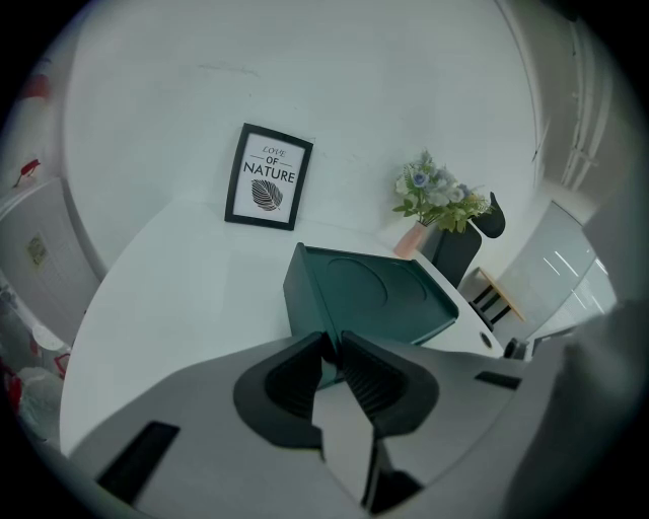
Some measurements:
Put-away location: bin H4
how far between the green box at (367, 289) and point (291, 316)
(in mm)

93 mm

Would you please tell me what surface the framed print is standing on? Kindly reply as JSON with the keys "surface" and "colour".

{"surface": "table", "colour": "white"}

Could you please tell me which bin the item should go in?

Bin H4

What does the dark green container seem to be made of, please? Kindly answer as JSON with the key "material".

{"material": "plastic"}

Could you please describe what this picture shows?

A gripper with black fingers is held over a white table with a dark green box-like container, a framed print and a vase of flowers on it, in a room with white walls.

